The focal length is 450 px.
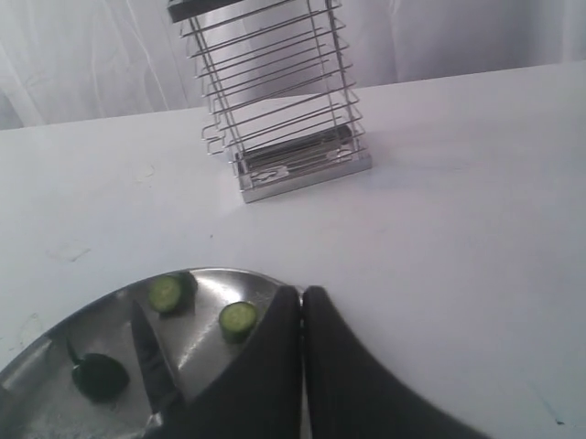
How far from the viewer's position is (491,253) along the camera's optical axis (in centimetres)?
36.1

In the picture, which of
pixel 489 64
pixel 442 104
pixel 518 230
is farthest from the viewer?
pixel 489 64

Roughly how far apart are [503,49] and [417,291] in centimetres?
53.3

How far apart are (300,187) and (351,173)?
5.8cm

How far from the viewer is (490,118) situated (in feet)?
1.79

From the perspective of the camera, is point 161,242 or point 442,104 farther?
point 442,104

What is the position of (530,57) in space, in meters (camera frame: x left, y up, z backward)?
(-0.370, 0.222, -0.706)

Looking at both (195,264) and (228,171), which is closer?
(195,264)

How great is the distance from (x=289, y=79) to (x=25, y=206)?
1.532 ft

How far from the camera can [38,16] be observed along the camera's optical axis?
2.908 feet

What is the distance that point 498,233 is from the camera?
37.9cm

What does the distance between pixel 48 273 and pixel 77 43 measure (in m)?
0.64

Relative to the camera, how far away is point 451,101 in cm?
59.8

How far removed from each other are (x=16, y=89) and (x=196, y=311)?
3.016 ft

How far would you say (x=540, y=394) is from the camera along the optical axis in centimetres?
26.5

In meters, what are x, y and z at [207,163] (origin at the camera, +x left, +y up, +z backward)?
(0.106, 0.047, -0.568)

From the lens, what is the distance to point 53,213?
20.59 inches

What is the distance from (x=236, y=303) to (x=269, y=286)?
2.8 cm

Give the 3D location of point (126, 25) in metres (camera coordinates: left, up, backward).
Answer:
(0.308, 0.327, -0.849)

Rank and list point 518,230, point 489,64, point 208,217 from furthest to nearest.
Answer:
point 489,64
point 208,217
point 518,230

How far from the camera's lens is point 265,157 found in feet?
1.78

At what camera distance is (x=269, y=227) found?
1.426ft

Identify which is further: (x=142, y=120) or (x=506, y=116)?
(x=142, y=120)
